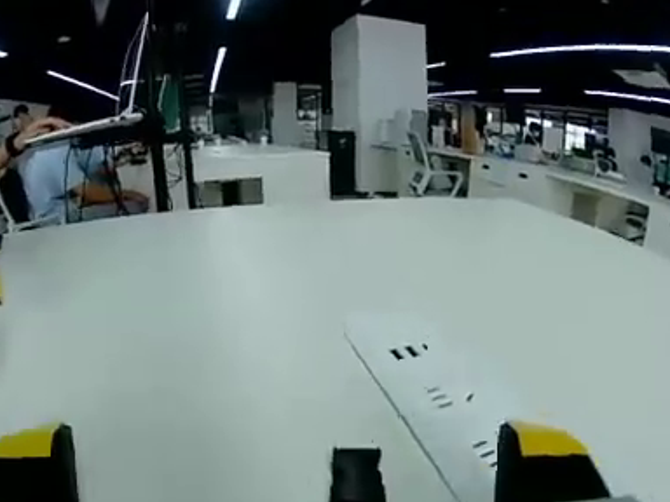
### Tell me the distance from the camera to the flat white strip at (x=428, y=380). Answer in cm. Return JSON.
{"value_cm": 18.8}

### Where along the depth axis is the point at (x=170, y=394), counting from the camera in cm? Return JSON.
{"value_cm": 16.5}

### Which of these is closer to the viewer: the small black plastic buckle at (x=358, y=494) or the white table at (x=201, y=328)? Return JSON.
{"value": "small black plastic buckle"}

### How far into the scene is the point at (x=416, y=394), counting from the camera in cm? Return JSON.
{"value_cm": 17.6}

